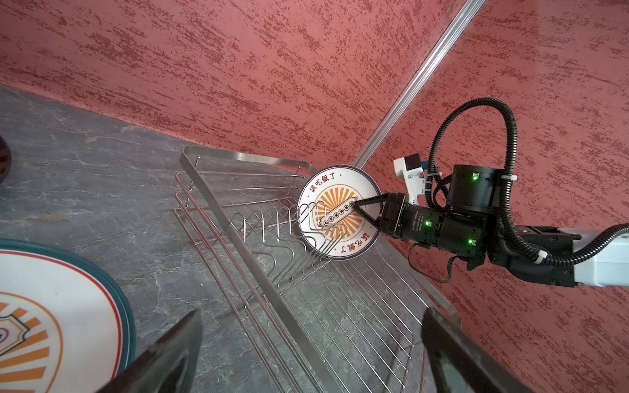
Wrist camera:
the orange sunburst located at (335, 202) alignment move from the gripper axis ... right by 5 cm, down by 13 cm
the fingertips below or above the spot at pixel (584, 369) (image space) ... above
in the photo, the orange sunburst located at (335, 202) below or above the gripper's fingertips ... above
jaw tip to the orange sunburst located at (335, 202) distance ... 37 cm
